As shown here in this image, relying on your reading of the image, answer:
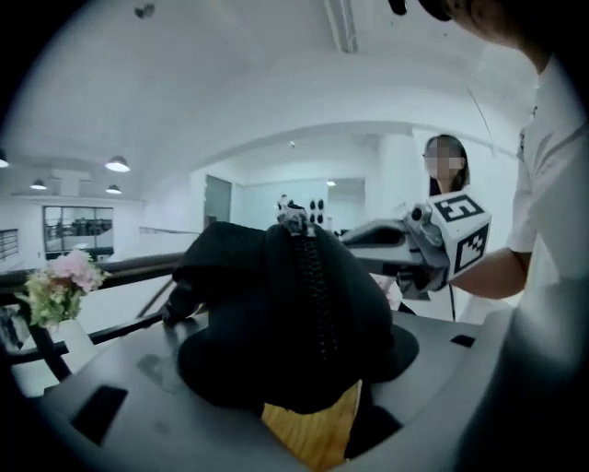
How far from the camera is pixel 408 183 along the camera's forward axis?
120.1 centimetres

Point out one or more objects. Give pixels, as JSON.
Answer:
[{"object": "case", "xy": [295, 313]}]

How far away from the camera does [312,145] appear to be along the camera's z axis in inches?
111.62

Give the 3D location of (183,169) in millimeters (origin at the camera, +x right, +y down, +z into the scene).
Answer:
(-2123, -1233, 2022)

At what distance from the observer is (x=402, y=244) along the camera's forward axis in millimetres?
152

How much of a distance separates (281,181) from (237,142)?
6.552 ft

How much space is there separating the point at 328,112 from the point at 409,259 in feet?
5.177

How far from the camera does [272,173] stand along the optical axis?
3.502 m

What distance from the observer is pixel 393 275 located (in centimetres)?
14.5

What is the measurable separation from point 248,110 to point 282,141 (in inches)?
29.00

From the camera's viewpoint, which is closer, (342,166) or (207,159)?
(207,159)

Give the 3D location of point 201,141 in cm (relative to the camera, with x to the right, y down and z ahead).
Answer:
(-159.2, -154.9, 176.7)

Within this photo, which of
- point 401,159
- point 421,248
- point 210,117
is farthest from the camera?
point 210,117

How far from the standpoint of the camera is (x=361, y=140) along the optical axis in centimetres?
249.4

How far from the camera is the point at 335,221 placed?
6.234 metres

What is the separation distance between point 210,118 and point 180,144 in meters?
0.966

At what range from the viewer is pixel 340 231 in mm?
6124
